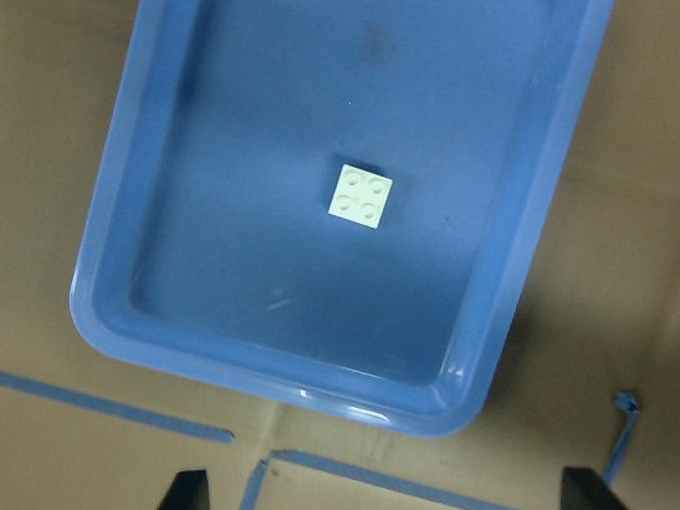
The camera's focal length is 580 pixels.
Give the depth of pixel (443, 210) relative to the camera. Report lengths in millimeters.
I'd say 410mm.
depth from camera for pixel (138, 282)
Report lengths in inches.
It's roughly 15.8in from the lens.
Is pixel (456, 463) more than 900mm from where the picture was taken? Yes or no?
No.
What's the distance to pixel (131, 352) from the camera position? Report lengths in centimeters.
It's 36.3cm away.
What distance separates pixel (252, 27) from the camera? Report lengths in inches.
Its depth is about 15.4in.
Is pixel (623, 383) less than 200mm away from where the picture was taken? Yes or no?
No.
